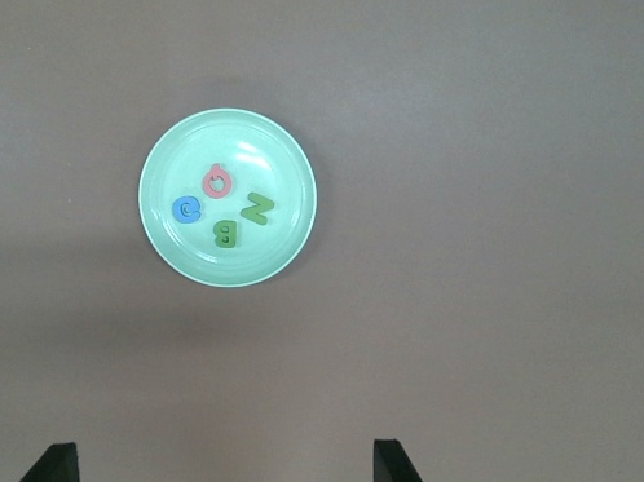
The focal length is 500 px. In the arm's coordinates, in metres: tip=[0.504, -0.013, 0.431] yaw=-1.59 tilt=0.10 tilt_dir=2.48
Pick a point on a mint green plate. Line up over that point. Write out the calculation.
Mint green plate: pixel (228, 188)
Going straight down, the gripper lands at: (267, 248)
Offset right in the image ≈ -0.044 m
Offset up in the image ≈ 0.071 m
Image right, in the arm's axes = (cos(yaw), sin(yaw)) = (cos(-1.59), sin(-1.59)) = (-0.019, -1.000)
Image up, in the arm's axes = (-sin(yaw), cos(yaw)) = (1.000, -0.019)
Move = offset right * image right + offset up * image up = -0.044 * (-0.019, -1.000) + 0.071 * (1.000, -0.019) = (0.072, 0.043) m
Goal = tip + move = (0.504, -0.013) + (0.072, 0.043) = (0.576, 0.030) m
Length of the move = sqrt(0.072^2 + 0.043^2) = 0.084 m
Lined up already (within 0.02 m)? 0.084 >= 0.02, so no
